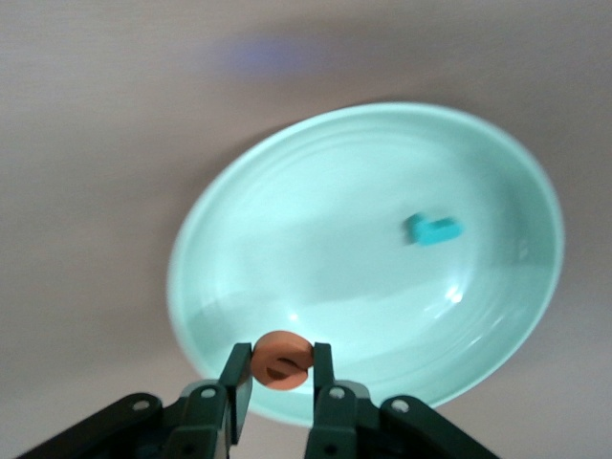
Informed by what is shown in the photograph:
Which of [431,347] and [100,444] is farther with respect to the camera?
[431,347]

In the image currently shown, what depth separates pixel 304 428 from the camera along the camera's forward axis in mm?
272

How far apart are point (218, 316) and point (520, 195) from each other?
0.550 ft

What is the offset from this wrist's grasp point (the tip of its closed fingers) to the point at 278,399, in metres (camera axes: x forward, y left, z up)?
(0.065, 0.008, -0.045)

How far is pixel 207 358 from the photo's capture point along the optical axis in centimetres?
20.2

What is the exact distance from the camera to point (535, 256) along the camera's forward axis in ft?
0.64

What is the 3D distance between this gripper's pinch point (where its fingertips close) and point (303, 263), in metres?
0.06

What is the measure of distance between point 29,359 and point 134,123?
6.44 inches

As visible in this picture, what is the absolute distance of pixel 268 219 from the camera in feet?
0.60

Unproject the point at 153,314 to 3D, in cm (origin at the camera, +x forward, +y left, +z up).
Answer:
(21.3, 9.0, -4.8)

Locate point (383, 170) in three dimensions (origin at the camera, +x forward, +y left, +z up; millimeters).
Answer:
(177, -36, 29)

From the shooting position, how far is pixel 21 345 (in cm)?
21.5

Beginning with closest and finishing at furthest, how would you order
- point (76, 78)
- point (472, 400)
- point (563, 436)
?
point (76, 78) < point (472, 400) < point (563, 436)

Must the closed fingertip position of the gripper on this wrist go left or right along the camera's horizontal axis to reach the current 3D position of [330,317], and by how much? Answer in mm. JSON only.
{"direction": "right", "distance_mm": 24}

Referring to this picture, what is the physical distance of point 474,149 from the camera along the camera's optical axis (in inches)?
6.64

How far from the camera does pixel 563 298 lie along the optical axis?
9.21 inches

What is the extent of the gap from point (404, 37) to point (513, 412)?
281mm

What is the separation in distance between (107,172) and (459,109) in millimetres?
168

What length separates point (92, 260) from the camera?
0.19m

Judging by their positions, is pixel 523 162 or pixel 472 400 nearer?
pixel 523 162

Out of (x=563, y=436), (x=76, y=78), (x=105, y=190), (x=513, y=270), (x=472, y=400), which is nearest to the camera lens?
(x=76, y=78)

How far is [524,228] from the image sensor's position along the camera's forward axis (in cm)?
19.0

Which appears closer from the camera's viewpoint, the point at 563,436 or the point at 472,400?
the point at 472,400

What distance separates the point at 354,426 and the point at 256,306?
0.12 meters

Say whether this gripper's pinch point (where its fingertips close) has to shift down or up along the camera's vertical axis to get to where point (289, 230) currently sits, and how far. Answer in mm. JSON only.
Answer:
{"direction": "up", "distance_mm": 60}

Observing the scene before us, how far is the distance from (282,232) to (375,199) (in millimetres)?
50

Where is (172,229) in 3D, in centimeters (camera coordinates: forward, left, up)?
(19.0, 7.0, 0.1)
